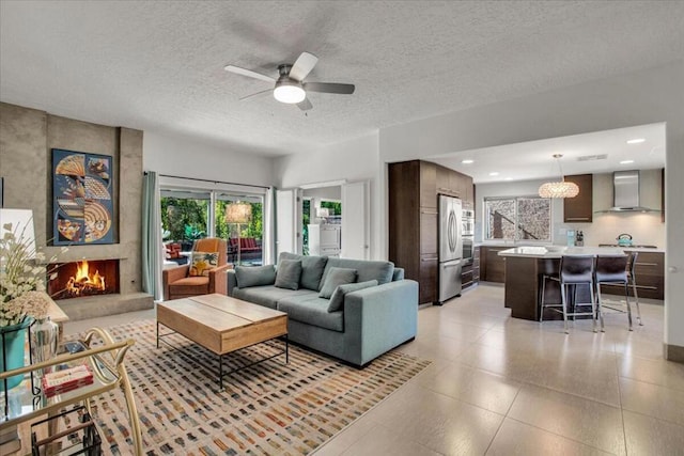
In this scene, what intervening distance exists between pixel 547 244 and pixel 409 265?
12.6 ft

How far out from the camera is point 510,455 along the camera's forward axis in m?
1.81

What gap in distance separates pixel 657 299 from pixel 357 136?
5719mm

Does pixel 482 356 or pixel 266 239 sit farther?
pixel 266 239

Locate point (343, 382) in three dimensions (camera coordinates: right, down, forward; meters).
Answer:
(0.01, 1.27, 2.65)

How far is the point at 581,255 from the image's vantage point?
4027 millimetres

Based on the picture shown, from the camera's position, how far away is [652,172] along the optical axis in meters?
5.82

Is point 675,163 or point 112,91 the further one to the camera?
point 112,91

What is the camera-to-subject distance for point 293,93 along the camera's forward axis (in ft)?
9.73

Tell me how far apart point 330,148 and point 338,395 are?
4741mm

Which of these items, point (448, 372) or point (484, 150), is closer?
point (448, 372)

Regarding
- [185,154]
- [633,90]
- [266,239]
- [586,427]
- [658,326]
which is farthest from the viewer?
[266,239]

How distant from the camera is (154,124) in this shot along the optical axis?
16.2 ft

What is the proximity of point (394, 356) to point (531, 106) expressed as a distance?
128 inches

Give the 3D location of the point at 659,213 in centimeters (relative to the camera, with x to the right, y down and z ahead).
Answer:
(564, -27, 571)

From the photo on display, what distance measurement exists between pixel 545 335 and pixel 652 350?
92 cm

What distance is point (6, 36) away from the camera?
2.61m

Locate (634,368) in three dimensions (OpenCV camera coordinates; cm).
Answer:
(261, 126, 288)

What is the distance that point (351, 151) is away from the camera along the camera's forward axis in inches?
233

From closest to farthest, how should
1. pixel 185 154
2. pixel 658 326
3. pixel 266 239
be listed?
1. pixel 658 326
2. pixel 185 154
3. pixel 266 239

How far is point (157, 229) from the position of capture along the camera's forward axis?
17.6 ft

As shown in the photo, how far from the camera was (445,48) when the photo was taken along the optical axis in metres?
2.77

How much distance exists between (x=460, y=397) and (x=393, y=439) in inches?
28.8
